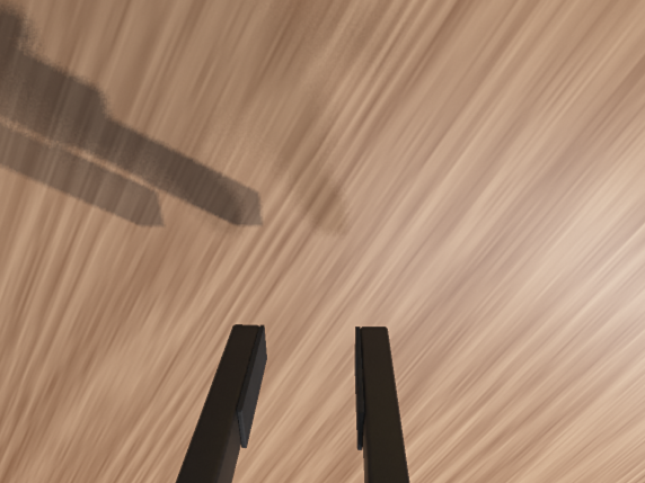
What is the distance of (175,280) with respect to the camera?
0.201 m

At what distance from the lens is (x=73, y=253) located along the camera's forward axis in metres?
0.197

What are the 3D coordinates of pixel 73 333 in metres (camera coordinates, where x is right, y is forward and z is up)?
(-0.119, 0.214, -0.045)

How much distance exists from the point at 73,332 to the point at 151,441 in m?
0.076

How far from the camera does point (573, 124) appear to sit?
16.8 cm

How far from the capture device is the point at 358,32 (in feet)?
0.517

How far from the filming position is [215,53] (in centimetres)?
16.2

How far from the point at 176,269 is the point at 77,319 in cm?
5.7

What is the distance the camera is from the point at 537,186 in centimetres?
17.8

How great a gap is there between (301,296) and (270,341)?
0.030 m

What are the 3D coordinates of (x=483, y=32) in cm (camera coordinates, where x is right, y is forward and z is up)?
(5.8, 15.6, 7.6)

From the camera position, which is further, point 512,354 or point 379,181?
point 512,354

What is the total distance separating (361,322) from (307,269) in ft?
0.124

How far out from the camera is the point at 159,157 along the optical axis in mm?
178

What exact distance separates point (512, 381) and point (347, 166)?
140 mm

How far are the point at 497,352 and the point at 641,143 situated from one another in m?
0.111

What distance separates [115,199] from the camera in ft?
0.610

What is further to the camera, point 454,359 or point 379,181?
point 454,359

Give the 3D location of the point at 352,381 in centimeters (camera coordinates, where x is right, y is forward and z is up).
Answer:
(1.5, 22.2, -7.1)

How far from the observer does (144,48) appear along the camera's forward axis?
0.162 meters
